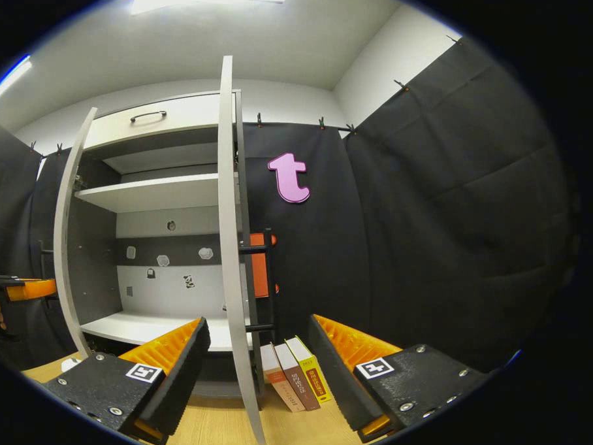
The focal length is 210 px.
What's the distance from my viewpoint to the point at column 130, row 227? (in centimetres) 45.3 cm
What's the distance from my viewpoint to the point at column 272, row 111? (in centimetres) 108.7 cm
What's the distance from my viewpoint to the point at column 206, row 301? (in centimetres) 49.3 cm
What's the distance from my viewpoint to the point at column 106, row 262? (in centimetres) 36.7 cm
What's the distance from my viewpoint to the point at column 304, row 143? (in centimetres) 79.1 cm
